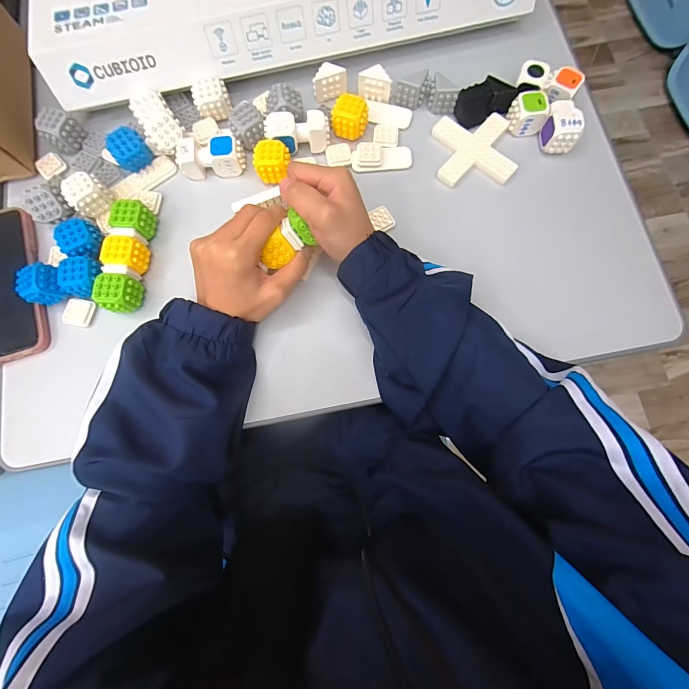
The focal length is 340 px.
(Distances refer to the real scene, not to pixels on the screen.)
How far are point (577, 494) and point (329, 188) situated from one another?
0.301 metres

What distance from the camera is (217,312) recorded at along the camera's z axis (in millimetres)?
302

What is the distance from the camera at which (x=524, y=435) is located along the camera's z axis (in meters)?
0.262

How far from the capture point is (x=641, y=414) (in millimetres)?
924

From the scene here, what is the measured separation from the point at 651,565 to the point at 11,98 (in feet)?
2.251

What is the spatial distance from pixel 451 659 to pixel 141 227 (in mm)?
429

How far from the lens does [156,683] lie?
8.57 inches

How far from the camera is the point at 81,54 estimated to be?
1.147 feet

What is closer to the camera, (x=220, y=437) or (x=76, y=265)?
(x=220, y=437)

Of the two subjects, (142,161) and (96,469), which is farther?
(142,161)

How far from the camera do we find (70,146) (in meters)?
0.381

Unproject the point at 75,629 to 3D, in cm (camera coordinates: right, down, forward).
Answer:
(-17.3, 18.3, 21.6)

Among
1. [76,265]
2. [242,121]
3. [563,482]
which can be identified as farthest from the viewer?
[242,121]

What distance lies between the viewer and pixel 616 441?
9.41 inches

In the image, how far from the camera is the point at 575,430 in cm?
25.1

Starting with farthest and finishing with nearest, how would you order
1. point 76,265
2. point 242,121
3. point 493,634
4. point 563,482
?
point 242,121, point 76,265, point 563,482, point 493,634

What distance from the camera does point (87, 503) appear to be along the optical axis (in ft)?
0.839

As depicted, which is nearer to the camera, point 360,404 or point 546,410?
point 546,410

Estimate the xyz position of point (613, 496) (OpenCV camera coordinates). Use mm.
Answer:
(182, 103, 228)

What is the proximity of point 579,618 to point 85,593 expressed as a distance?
1.035 ft

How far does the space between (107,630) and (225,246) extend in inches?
10.94

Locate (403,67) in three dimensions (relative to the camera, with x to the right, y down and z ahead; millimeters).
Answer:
(73, -345, 417)

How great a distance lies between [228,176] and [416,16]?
0.905 ft
